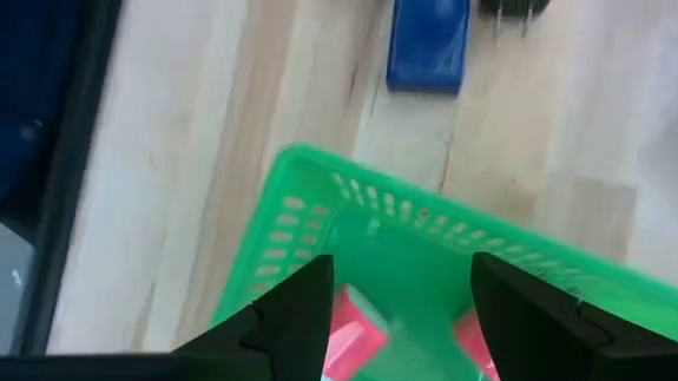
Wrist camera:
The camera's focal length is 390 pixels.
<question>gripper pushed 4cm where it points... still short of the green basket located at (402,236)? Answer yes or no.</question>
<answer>yes</answer>
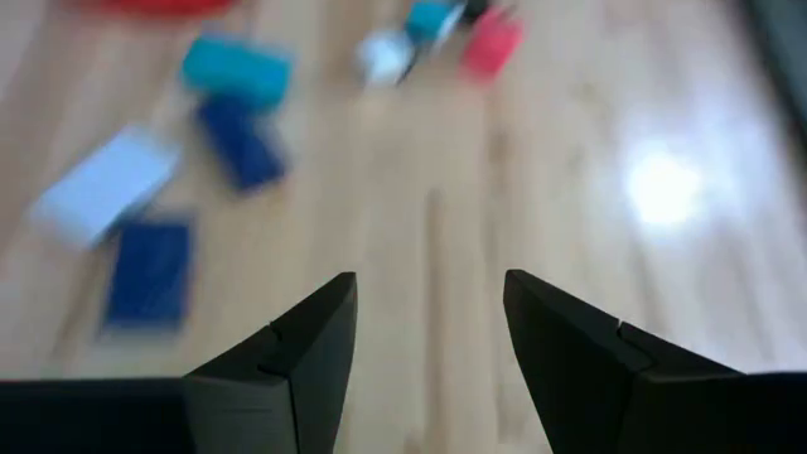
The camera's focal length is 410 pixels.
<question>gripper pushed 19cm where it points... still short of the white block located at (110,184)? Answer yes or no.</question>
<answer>no</answer>
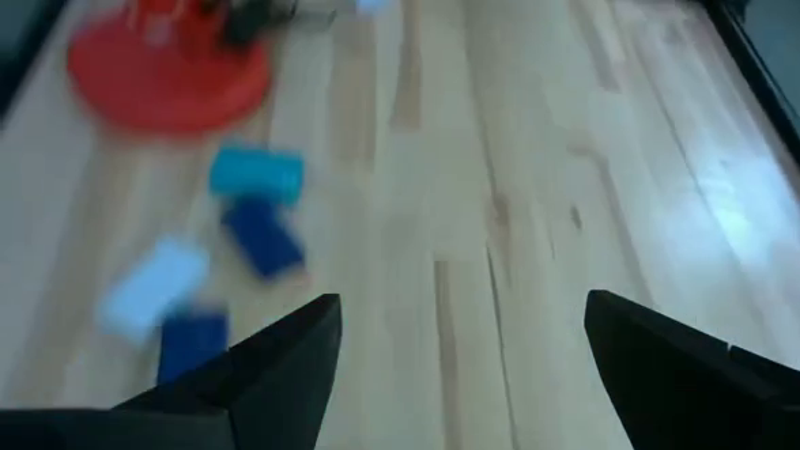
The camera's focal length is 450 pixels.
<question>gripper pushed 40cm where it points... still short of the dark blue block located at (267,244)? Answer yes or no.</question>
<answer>no</answer>
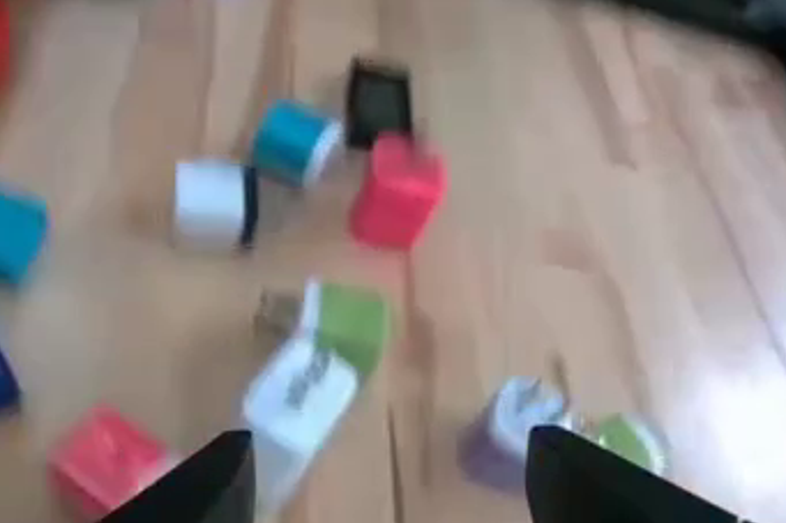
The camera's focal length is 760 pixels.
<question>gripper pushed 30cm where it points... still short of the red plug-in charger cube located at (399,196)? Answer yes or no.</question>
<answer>no</answer>
